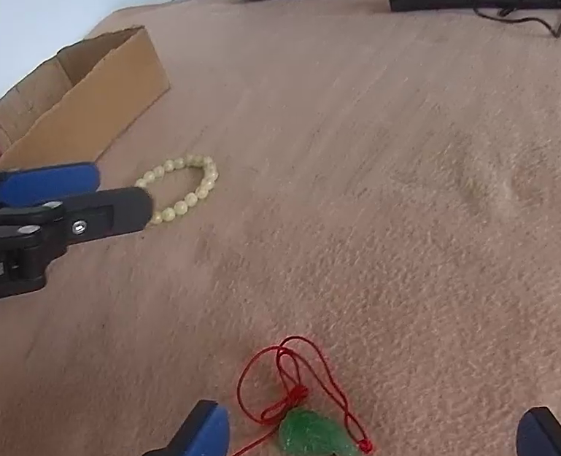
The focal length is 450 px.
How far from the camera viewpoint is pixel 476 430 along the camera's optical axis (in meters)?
0.124

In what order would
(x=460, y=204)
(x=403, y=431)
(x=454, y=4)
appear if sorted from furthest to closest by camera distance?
(x=454, y=4), (x=460, y=204), (x=403, y=431)

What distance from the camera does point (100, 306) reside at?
0.714 feet

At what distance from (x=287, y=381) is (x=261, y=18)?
41.8 centimetres

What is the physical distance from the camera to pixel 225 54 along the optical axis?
1.331 ft

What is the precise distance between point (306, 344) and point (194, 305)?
5.9cm

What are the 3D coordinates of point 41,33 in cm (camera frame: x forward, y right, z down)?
(59.0, -38.9, -31.2)

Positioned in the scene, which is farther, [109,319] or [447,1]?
[447,1]

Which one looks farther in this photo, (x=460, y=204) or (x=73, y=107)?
(x=73, y=107)

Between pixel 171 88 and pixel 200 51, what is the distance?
0.248 ft

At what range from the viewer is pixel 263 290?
7.55 inches

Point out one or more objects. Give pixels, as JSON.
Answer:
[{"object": "red cord", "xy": [298, 396]}]

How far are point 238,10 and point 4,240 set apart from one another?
46.9cm

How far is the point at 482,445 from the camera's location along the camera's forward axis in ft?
0.394

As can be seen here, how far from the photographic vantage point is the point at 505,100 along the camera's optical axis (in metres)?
0.243

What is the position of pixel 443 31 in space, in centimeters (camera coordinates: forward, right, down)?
(33.3, 12.7, -16.8)

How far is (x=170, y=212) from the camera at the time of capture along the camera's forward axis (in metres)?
0.244

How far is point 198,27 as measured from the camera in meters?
0.500
